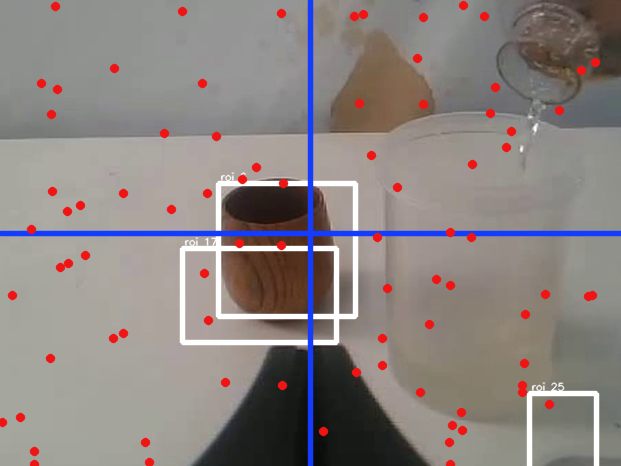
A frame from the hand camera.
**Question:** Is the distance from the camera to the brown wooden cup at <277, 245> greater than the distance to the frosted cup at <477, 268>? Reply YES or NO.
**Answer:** YES

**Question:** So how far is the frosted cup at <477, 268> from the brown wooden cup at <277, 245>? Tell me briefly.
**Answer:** 12.7 centimeters

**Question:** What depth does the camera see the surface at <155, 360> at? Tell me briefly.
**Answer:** Estimated at 42.4 centimeters.

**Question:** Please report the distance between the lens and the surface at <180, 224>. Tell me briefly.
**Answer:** 56.0 centimeters.

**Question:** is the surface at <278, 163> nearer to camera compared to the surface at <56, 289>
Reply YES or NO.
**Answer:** NO

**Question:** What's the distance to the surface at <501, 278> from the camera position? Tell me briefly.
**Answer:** 32.3 centimeters from the camera.

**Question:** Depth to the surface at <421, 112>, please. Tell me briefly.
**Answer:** That's 71.8 centimeters.

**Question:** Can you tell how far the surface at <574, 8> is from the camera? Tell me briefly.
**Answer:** I'd say 23.5 centimeters.

